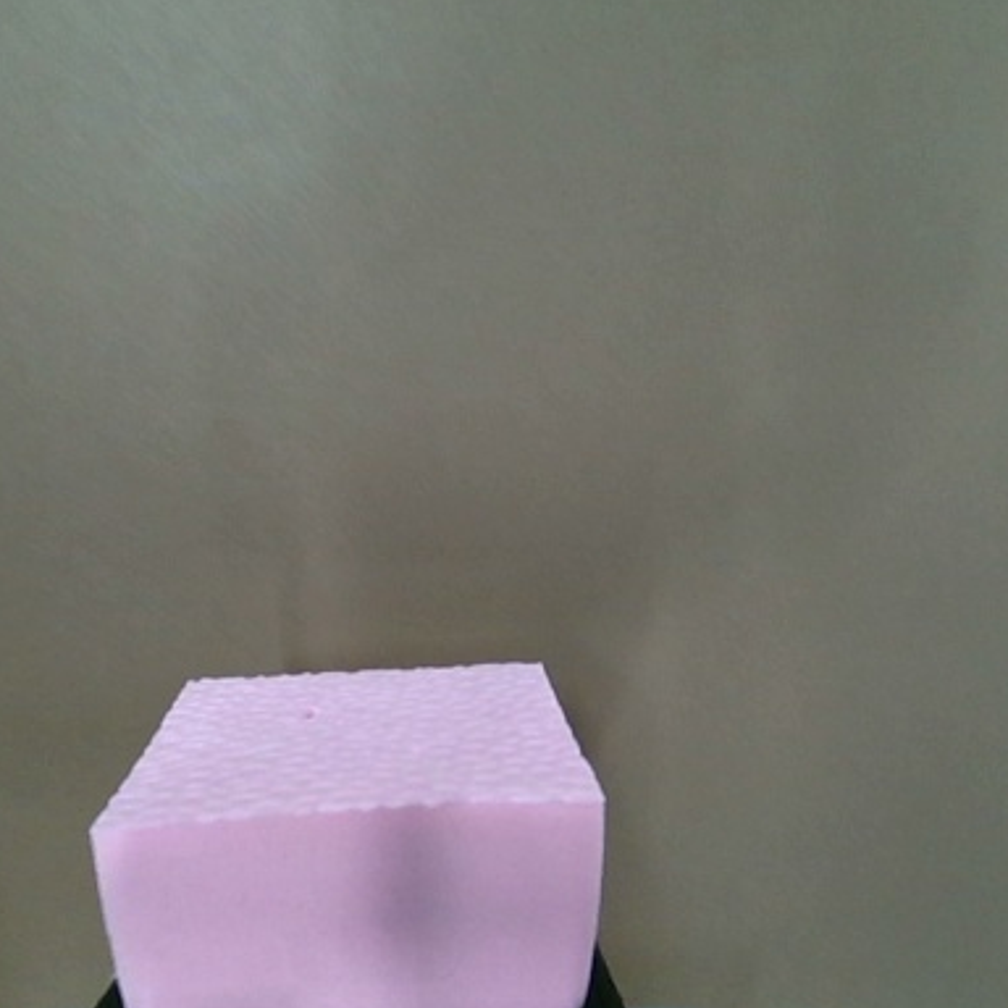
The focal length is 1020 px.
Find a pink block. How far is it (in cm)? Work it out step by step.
Position in the image: (347, 864)
Edges: (108, 935), (594, 935)
Apparent size = 594 - 108 = 486 px
Physical size ≈ 5.6 cm
Distance from the camera = focal length · physical size / apparent size = 1020 · 5.6 / 486 = 11.8 cm
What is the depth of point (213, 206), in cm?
19.0
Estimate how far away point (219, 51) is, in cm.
18.3
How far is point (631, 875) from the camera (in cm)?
22.1
